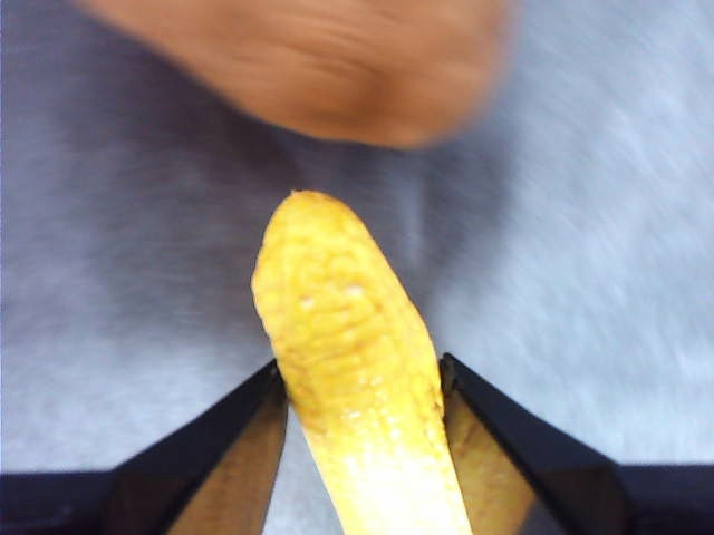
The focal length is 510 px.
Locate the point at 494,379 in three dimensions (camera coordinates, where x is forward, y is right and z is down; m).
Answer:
(0.174, 0.044, 0.038)

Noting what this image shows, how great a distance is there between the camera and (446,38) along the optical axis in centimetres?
9.2

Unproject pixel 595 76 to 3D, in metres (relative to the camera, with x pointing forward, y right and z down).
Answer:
(0.163, 0.073, -0.062)

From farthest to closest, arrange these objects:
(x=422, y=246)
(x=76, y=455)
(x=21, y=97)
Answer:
(x=422, y=246) > (x=21, y=97) > (x=76, y=455)

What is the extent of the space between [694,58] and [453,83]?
0.419ft

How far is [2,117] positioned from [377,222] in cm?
9.5

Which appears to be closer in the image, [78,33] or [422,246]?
[78,33]

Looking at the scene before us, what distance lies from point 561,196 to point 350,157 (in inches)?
2.90

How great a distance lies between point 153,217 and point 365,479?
8.3 centimetres

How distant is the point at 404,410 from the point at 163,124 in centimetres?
9.1

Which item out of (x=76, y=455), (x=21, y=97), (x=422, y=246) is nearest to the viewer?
(x=76, y=455)

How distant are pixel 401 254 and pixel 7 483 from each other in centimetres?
10.9

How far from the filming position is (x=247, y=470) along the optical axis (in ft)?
0.334

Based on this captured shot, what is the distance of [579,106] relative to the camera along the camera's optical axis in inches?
6.43

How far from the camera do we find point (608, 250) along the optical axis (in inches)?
7.03

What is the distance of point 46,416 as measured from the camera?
0.131 metres

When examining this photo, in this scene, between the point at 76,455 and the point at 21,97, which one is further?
the point at 21,97

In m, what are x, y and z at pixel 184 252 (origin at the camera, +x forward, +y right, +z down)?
(0.134, -0.048, -0.004)

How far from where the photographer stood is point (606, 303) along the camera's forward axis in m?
0.183

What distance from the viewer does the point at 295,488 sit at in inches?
6.21

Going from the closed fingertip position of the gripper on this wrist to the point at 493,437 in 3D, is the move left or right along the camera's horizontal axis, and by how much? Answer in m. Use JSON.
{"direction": "right", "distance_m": 0.025}

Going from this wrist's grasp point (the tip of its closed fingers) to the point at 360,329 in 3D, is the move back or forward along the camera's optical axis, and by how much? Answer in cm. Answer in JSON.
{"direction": "back", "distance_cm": 2.5}

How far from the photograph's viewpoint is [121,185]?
127mm

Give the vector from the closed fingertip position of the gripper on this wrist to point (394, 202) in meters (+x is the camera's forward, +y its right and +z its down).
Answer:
(0.017, 0.009, -0.046)

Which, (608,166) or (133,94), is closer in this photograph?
(133,94)

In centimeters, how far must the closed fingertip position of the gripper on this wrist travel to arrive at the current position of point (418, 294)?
3.6

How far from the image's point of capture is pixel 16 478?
7.1 cm
